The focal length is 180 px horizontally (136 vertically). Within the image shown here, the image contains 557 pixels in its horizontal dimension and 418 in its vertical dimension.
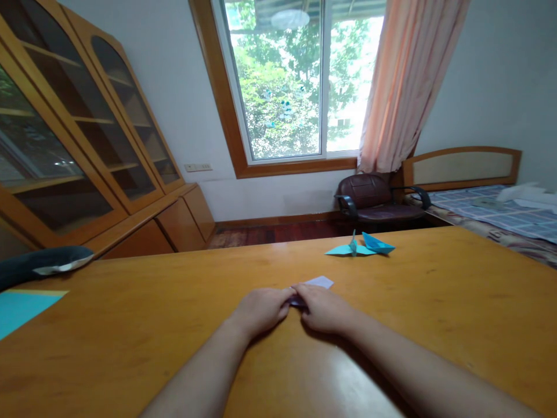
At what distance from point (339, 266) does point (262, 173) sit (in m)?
1.451

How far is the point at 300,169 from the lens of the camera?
1.776 meters

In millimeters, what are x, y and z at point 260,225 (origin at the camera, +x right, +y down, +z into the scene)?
(-201, 247, 2006)

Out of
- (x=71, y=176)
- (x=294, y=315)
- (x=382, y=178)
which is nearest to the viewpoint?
(x=294, y=315)

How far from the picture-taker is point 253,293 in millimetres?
364

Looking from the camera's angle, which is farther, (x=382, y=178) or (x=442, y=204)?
(x=382, y=178)

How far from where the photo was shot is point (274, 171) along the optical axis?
175.7 cm

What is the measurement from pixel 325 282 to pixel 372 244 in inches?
8.80

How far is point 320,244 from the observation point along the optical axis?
23.50 inches

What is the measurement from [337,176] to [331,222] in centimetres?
63.4

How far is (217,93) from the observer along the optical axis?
1.326 m

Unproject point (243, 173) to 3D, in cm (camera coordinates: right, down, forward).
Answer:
(-32.8, -44.2, 169.1)

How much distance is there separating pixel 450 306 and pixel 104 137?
7.699ft

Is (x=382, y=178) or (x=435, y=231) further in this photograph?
(x=382, y=178)

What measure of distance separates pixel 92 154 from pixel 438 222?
7.180 ft

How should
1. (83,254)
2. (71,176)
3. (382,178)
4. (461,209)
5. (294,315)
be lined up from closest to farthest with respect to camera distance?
(294,315), (83,254), (71,176), (461,209), (382,178)

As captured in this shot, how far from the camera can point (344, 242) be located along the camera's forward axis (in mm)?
597

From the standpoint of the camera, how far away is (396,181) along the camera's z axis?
5.622 ft

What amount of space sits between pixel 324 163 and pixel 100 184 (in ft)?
5.416

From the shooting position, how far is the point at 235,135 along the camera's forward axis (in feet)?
4.900

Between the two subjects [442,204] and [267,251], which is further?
[442,204]

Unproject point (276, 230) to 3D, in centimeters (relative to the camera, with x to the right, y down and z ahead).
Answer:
(-2.2, 29.6, 190.8)

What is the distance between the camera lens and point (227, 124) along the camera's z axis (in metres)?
1.467
